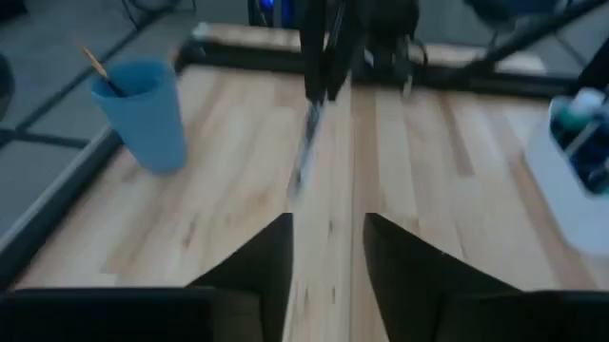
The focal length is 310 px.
Question: Work out which of the point at x=145, y=23 and the blue cup at x=143, y=114 is closer to the camera.
A. the point at x=145, y=23
B. the blue cup at x=143, y=114
Answer: B. the blue cup at x=143, y=114

Question: Need to know the nearer one: the point at x=263, y=56 or the point at x=590, y=102.
A. the point at x=590, y=102
B. the point at x=263, y=56
Answer: A. the point at x=590, y=102

Question: Depth to the point at x=453, y=29, please.
A. 2.62 m
B. 1.32 m
Answer: A. 2.62 m

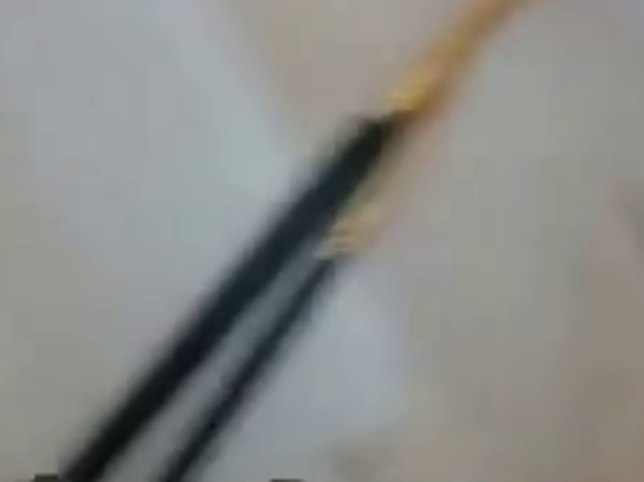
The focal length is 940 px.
Question: Depth to the brush at x=238, y=295, please.
A. 0.35 m
B. 0.16 m
Answer: B. 0.16 m

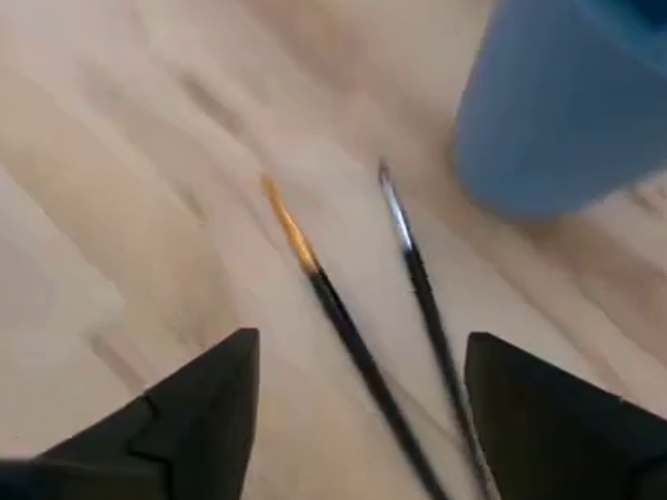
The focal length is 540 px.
Question: Depth to the blue cup at x=614, y=81, please.
A. 0.25 m
B. 0.12 m
Answer: B. 0.12 m

